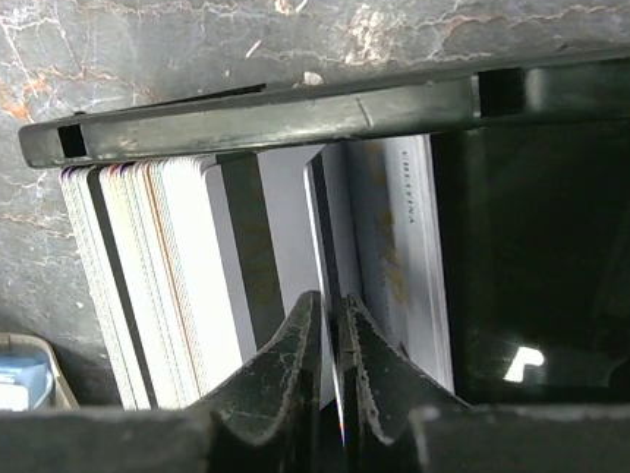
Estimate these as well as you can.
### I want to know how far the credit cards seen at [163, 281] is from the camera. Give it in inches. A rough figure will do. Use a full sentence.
The estimated depth of the credit cards seen at [163, 281] from the camera is 5 inches.

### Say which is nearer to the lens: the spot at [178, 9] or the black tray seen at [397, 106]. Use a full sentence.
The spot at [178, 9] and the black tray seen at [397, 106] differ in depth, and the closer of them is the black tray seen at [397, 106].

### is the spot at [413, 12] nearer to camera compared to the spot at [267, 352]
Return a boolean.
false

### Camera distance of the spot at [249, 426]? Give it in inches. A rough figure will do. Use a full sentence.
From the viewpoint of this photo, the spot at [249, 426] is 3 inches away.

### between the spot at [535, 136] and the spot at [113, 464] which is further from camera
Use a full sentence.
In terms of distance to the camera, between the spot at [535, 136] and the spot at [113, 464] the larger belongs to the spot at [535, 136].

